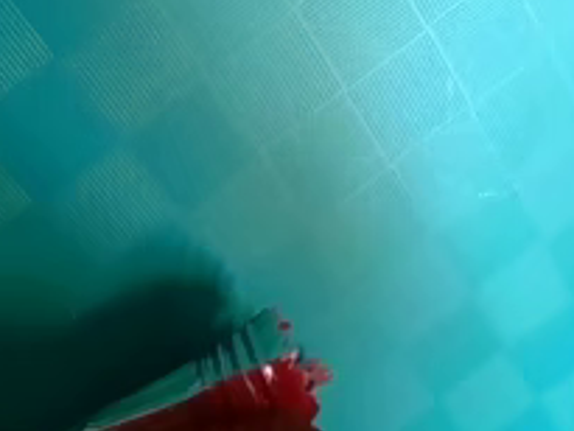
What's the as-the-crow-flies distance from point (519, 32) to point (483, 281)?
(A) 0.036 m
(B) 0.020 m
(A)
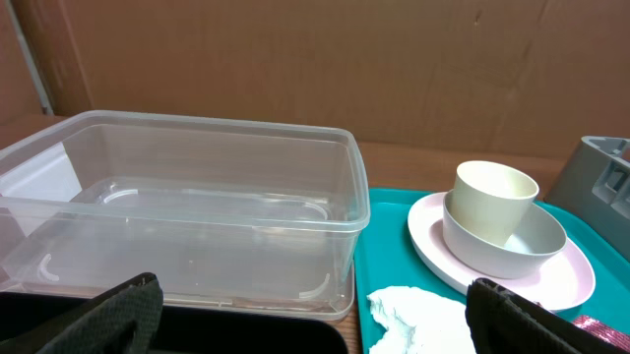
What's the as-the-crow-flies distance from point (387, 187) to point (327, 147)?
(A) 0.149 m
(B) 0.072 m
(A)
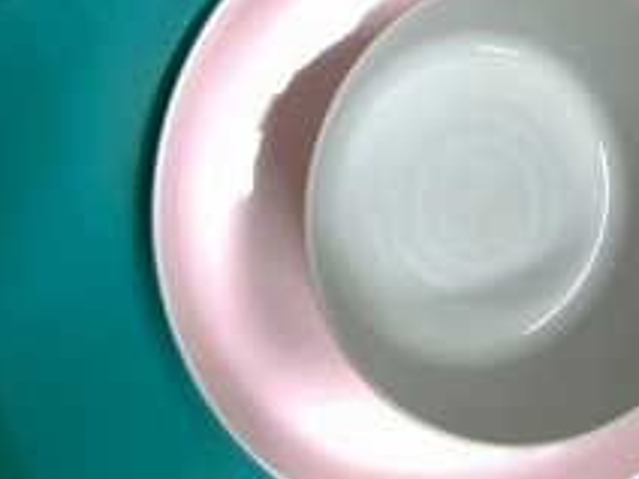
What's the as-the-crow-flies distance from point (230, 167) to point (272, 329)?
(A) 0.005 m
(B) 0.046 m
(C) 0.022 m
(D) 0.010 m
(B)
